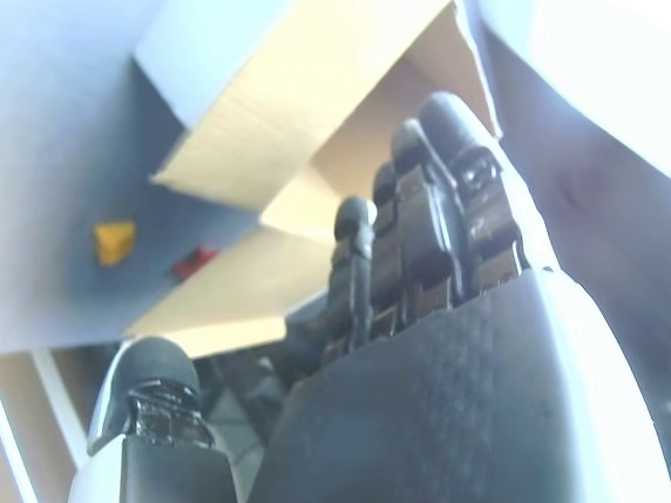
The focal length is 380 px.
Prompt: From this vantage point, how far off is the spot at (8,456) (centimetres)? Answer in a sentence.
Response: The spot at (8,456) lies at roughly 52.9 cm from the camera.

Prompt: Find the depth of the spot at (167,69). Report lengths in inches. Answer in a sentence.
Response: The camera sees the spot at (167,69) at a depth of 9.8 in.

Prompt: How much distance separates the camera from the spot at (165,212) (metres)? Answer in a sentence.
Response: The spot at (165,212) lies at roughly 0.401 m from the camera.

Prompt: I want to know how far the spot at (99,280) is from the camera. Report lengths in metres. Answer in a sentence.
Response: The depth of the spot at (99,280) is 0.418 m.

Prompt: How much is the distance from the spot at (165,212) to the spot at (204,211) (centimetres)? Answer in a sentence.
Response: The segment joining the spot at (165,212) and the spot at (204,211) has a length of 4.1 cm.

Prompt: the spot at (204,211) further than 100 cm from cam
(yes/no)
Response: No.

